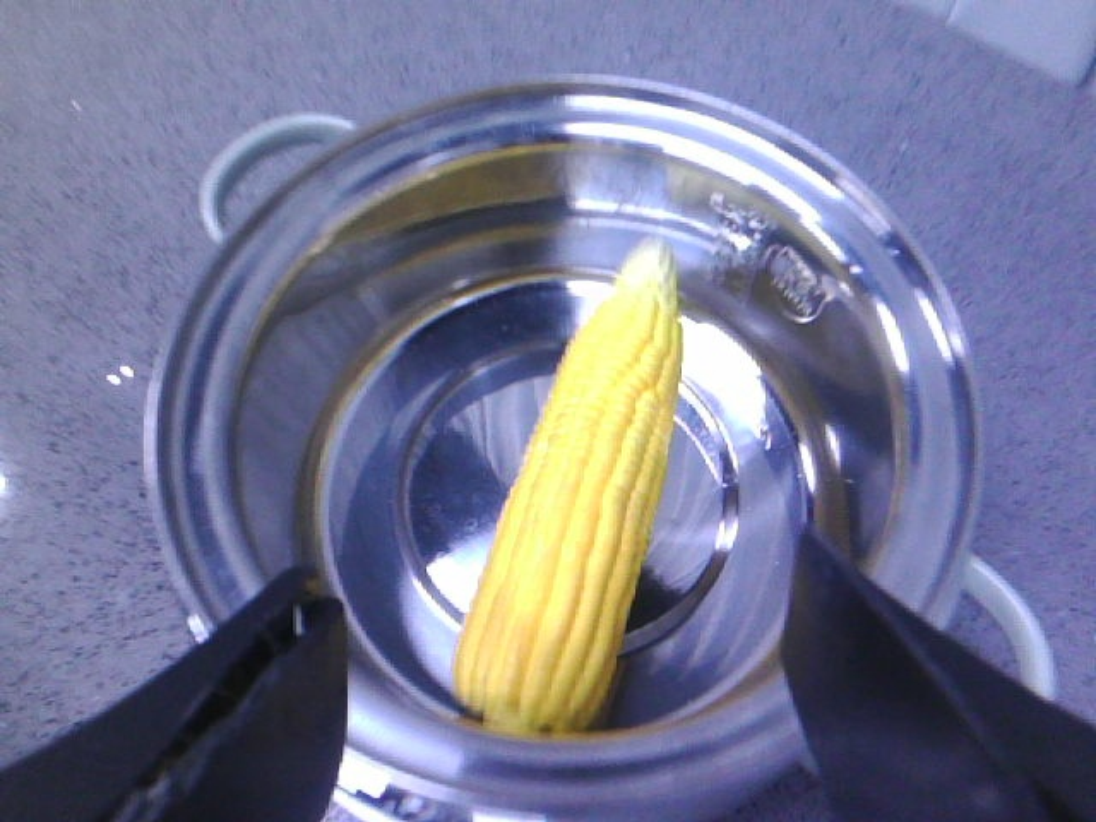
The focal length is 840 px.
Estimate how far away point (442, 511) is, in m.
0.33
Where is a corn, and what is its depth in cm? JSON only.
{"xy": [535, 667], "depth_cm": 24.2}
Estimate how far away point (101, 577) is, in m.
0.36
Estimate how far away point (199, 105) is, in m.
0.49
